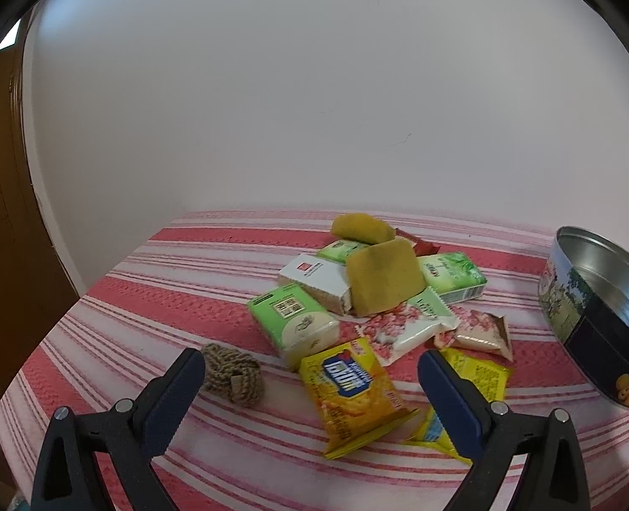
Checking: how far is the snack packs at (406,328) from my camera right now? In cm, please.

18.0

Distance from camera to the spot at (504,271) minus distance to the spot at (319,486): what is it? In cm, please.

14.0

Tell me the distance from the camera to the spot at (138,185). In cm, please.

51.2

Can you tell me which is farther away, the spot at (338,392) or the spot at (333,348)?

spot at (333,348)

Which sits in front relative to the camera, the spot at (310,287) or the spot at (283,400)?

spot at (283,400)

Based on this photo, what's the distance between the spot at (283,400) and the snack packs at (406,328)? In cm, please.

10.3

